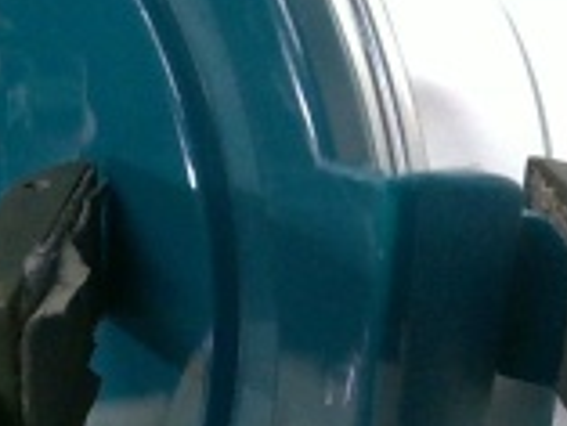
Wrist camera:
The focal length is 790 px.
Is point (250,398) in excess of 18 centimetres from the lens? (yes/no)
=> no
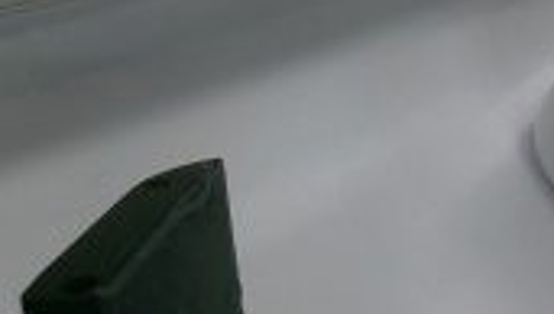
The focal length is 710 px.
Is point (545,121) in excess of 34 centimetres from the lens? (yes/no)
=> no
